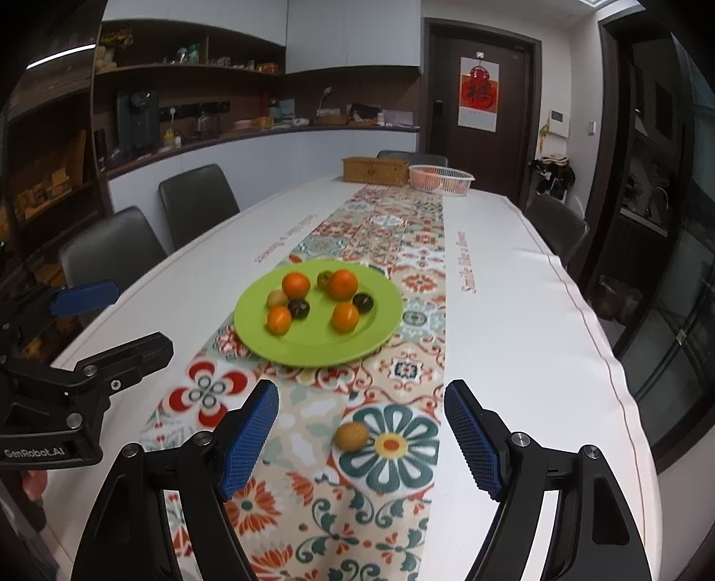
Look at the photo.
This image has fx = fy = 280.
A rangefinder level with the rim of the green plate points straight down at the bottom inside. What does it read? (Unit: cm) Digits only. 1.6
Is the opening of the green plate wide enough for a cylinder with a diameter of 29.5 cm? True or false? false
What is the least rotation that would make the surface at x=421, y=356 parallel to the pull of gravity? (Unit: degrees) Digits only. 89
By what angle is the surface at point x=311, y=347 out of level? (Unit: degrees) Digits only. 20
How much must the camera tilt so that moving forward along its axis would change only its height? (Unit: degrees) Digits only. 56
